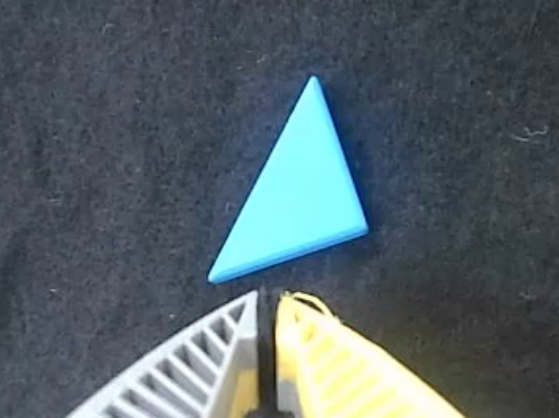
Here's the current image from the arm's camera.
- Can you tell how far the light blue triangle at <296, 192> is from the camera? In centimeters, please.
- 14.0 cm
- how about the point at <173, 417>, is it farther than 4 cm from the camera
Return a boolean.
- true
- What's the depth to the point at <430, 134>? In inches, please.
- 5.7 in
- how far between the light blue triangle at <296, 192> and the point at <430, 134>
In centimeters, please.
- 3.1 cm
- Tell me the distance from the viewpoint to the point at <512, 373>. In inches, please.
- 5.3 in
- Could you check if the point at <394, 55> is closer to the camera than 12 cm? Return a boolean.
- false
